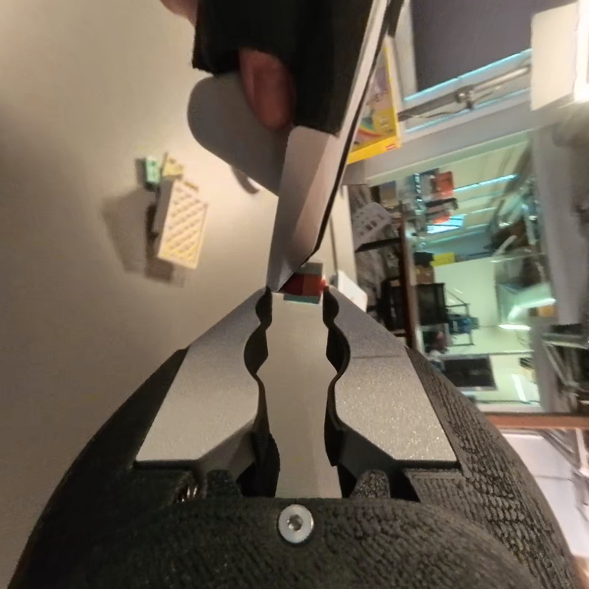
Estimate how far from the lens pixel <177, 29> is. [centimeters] In this image, the depth of pixel <177, 29> is roughly 26.0 centimeters.
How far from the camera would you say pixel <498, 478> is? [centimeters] The camera sees pixel <498, 478> at a depth of 5.7 centimeters.
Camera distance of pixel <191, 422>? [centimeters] In camera coordinates, pixel <191, 422> has a depth of 7.0 centimeters.
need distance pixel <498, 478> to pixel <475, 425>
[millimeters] In the real scene, pixel <498, 478> and pixel <475, 425> are separated by 13 millimeters, point to point.
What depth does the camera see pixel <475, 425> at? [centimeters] From the viewpoint of this photo, pixel <475, 425> is 6.8 centimeters away.
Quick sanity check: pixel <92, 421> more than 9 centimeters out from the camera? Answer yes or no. yes
